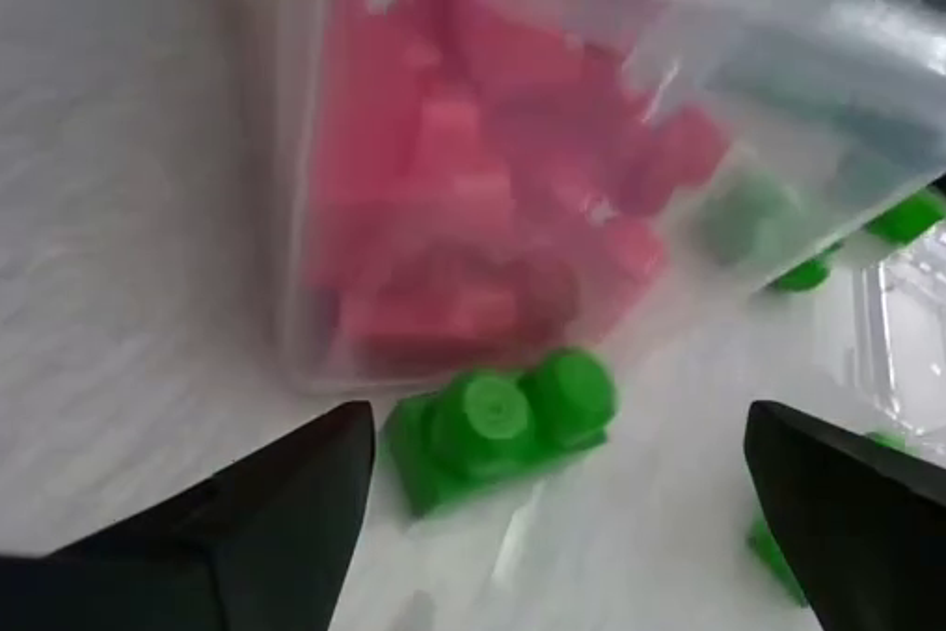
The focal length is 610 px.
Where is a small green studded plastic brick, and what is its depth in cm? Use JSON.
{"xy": [475, 434], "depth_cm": 15.4}
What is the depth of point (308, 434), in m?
0.090
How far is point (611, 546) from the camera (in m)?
0.196
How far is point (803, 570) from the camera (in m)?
0.090
